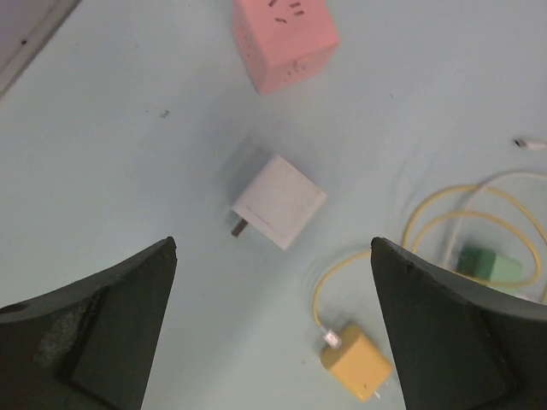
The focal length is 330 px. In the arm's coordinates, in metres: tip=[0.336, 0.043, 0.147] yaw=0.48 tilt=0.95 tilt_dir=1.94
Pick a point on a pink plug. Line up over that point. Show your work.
Pink plug: pixel (287, 38)
Spot straight below the gripper: (249, 238)
Offset right in the image: about 0.022 m
Offset up in the image: about 0.140 m
Image right, in the arm's axes = (cos(yaw), sin(yaw)) = (cos(0.48), sin(0.48)) = (0.887, 0.462)
Image up, in the arm's axes = (-sin(yaw), cos(yaw)) = (-0.462, 0.887)
Move = offset right * image right + offset up * image up = 0.022 * (0.887, 0.462) + 0.140 * (-0.462, 0.887) = (-0.045, 0.134) m
New position = tip + move = (0.336, 0.043) + (-0.045, 0.134) = (0.291, 0.177) m
Distance to move = sqrt((-0.045)^2 + 0.134^2) = 0.141 m
Lined up already (within 0.02 m)? 0.141 >= 0.02, so no
